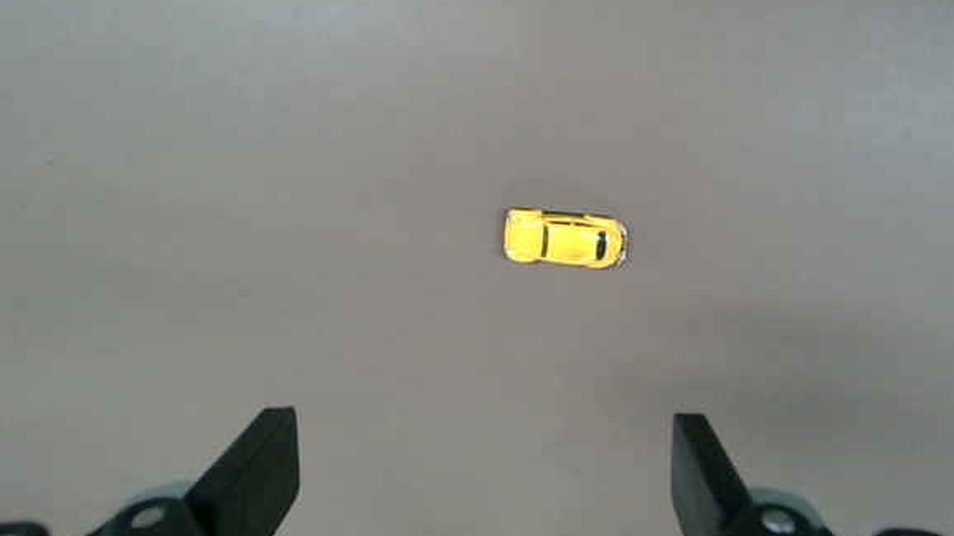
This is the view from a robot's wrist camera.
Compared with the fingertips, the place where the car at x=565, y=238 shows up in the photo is higher.
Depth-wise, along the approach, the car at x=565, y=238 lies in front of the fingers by 16 inches.
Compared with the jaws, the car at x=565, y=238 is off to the right.
